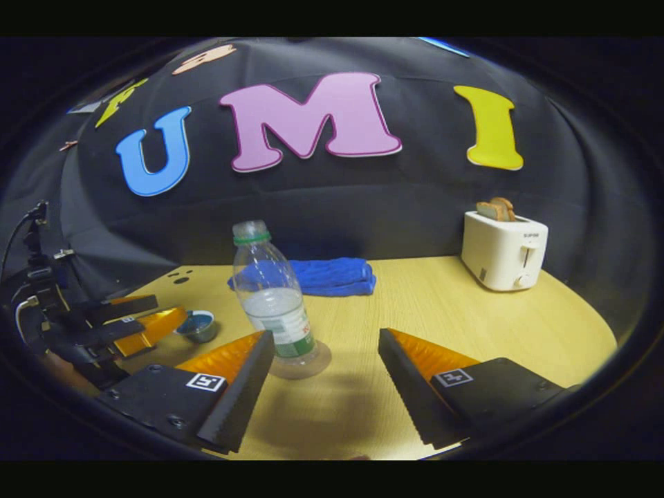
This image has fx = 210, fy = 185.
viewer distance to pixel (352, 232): 50.0 cm
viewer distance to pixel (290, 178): 42.6 cm
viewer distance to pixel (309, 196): 45.2 cm
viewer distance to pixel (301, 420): 13.9 cm
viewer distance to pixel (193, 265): 59.9 cm
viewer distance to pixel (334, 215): 47.8 cm
